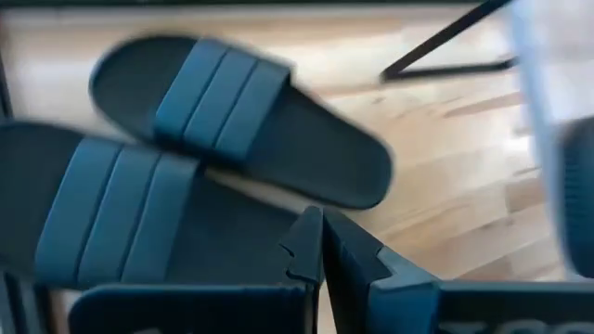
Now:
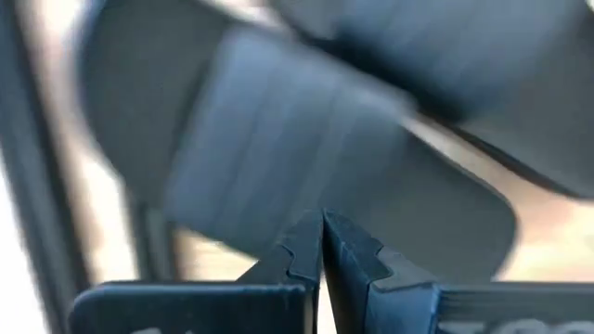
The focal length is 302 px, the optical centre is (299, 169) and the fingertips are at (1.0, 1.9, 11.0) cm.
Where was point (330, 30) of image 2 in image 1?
[152, 132]
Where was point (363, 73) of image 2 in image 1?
[174, 153]
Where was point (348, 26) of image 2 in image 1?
[160, 128]
